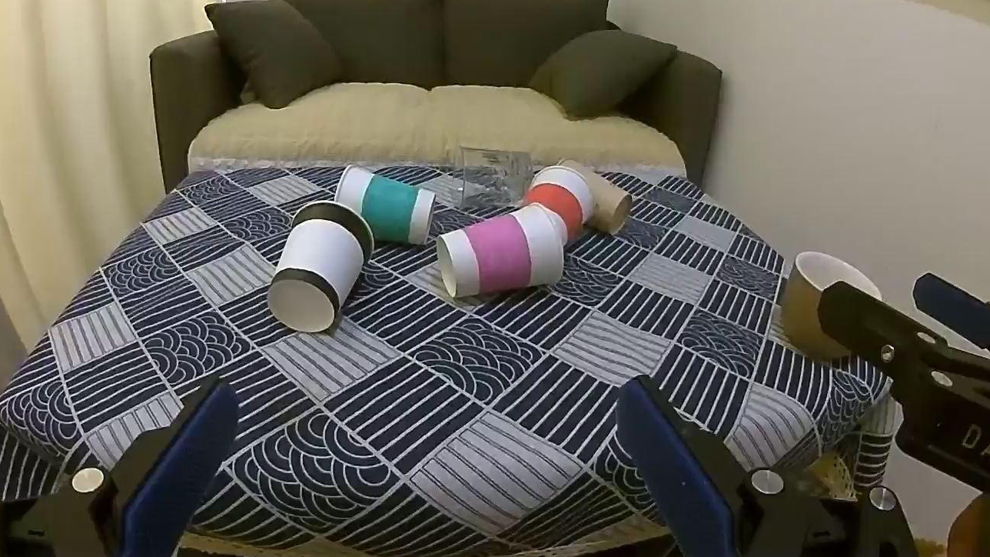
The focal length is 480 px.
Would 'it's to the left of the tan mug near 805,295' be a correct hint for locating the teal-banded cup near 396,208 in this photo?
Yes.
To put the black-banded paper cup near 327,250 dead centre, is aiming the camera a bit more to the left the correct fix?
Yes.
Suppose the picture is spun 180°: on which side of the tan mug near 805,295 does the teal-banded cup near 396,208 land, left or right?
Right.
Would the tan mug near 805,295 need a longer hook than the teal-banded cup near 396,208 to pull it in to the camera?
No.
If they were exactly equal in size, which would fill more of the frame: the tan mug near 805,295 or the teal-banded cup near 396,208?
The tan mug.
If a caption for this image read 'the black-banded paper cup near 327,250 is on the right, the pink cup near 515,250 is on the left', would the caption contain an error?
Yes.
